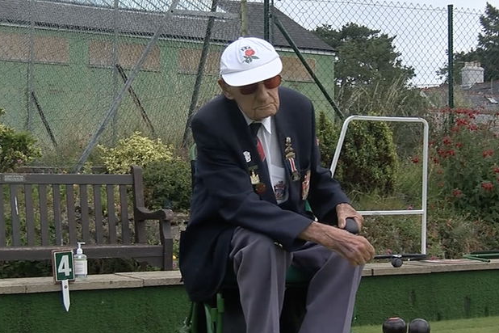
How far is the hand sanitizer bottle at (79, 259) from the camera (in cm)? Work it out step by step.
Edge pixels: (80, 242), (80, 281)
Actual size ~ 19.5 cm
Apparent size = 281 - 242 = 39 px
Focal length ~ 960 px
Distance from the camera = focal length * actual size / apparent size = 960 * 19.5 / 39 = 480.0 cm
